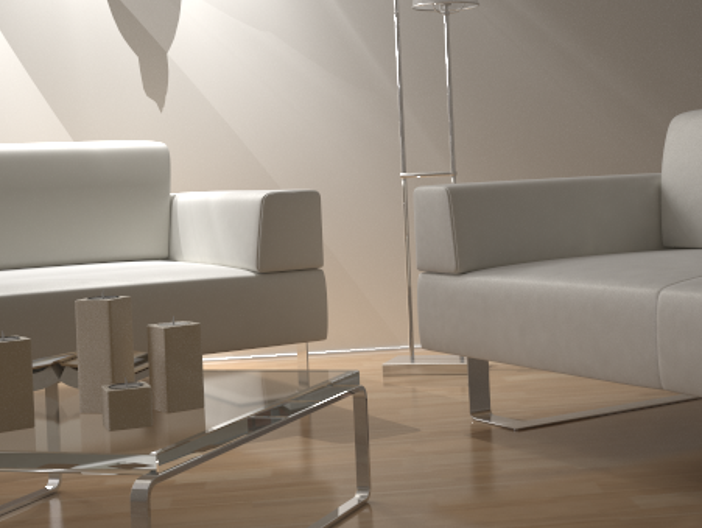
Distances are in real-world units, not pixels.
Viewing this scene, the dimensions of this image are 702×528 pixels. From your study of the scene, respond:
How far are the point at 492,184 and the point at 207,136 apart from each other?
1.71 meters

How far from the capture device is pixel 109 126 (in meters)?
4.65

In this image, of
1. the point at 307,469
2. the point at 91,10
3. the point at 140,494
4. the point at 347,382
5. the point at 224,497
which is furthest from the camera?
the point at 91,10

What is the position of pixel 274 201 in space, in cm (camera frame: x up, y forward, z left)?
(16, 348, 19)

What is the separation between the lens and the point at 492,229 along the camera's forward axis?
3152 mm

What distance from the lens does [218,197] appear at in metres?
3.73

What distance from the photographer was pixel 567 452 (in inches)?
115

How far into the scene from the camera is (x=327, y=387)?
2439 millimetres

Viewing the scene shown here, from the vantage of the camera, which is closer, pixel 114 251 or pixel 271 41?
pixel 114 251

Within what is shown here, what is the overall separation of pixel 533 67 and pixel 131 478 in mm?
2355

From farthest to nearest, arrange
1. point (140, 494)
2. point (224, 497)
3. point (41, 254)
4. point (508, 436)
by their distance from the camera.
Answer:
point (41, 254)
point (508, 436)
point (224, 497)
point (140, 494)

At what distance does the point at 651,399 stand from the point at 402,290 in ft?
4.60

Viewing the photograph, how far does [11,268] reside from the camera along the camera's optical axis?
12.5 feet

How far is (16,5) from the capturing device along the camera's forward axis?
4610 millimetres

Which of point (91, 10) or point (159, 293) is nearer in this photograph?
point (159, 293)

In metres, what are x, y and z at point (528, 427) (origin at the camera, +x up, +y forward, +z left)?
(-0.38, 3.21, -0.42)

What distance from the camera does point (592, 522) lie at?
2.35 meters

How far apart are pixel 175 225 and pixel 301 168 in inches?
32.1

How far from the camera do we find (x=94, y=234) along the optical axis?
3.90m

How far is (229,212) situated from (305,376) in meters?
1.17

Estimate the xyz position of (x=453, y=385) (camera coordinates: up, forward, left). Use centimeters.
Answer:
(-34, 390, -29)

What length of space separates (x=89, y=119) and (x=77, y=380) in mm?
2277
